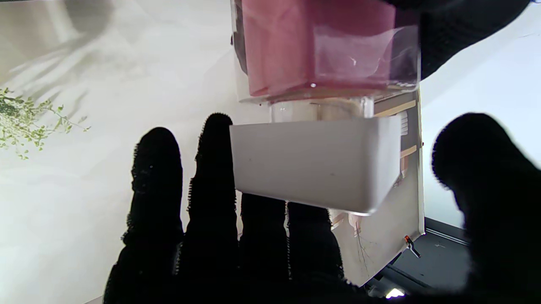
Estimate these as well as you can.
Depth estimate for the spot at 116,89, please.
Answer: 502 mm
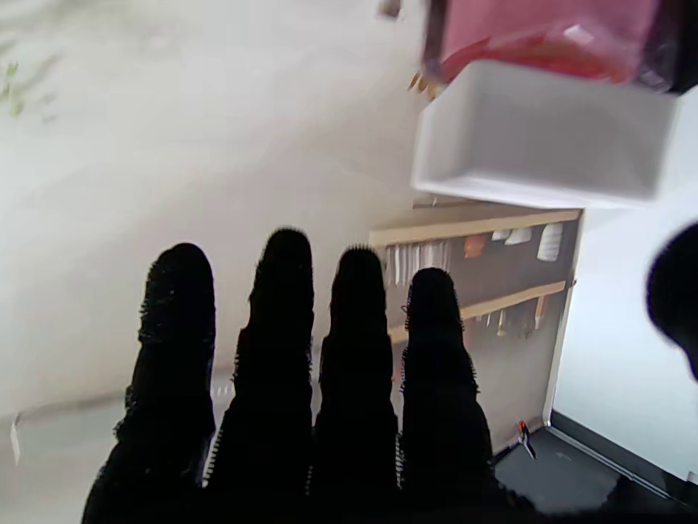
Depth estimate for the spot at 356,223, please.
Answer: 718 mm
